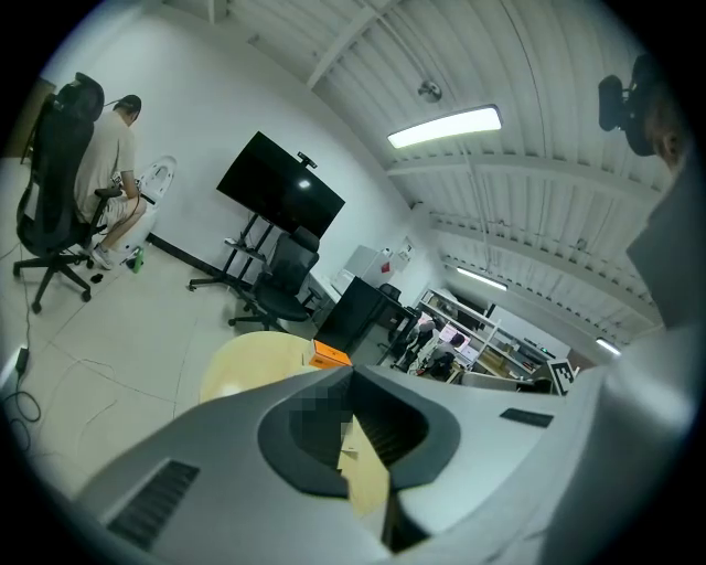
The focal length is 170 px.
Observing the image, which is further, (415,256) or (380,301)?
(415,256)

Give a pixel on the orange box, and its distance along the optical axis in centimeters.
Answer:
[328,354], 68.1 centimeters

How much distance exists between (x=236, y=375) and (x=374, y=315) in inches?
43.01

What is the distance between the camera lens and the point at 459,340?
3.32m

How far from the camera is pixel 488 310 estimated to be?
5.32m

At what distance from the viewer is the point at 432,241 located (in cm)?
515.3

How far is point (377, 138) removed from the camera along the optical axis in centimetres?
286.5

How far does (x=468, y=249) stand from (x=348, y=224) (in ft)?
12.82

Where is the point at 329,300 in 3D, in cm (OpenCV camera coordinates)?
(-38.5, 26.9, 235.8)

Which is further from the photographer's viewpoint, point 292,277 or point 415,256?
point 415,256

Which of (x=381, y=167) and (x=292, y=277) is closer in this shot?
(x=292, y=277)

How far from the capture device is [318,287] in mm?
2350

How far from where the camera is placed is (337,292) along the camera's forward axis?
7.976ft

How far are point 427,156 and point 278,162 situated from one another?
270.6cm

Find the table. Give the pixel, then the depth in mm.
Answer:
(248, 359), 513 mm

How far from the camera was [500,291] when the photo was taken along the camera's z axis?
4.65m

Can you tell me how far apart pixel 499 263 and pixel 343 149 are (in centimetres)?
517.0

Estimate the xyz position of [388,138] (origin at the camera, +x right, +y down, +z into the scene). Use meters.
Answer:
(0.505, -2.228, 2.090)

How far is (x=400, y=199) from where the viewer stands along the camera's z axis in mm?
4023
